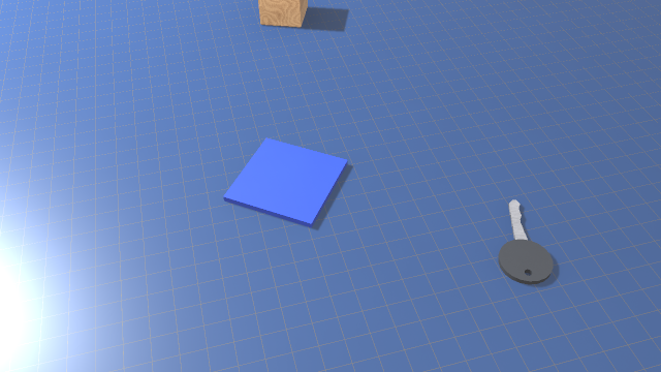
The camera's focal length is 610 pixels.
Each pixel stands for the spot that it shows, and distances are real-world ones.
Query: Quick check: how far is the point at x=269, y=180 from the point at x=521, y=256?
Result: 14.9 cm.
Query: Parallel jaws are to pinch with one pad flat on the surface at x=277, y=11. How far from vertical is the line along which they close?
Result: 90°.
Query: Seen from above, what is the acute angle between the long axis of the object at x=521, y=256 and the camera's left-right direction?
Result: 78°.
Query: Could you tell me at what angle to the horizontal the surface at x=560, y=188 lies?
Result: 0°.
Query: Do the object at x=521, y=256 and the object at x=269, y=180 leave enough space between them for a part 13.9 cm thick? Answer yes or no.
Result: No.
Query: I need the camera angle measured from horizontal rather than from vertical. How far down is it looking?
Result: 46°.
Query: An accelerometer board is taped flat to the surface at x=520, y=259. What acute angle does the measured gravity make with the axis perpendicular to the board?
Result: 0°.
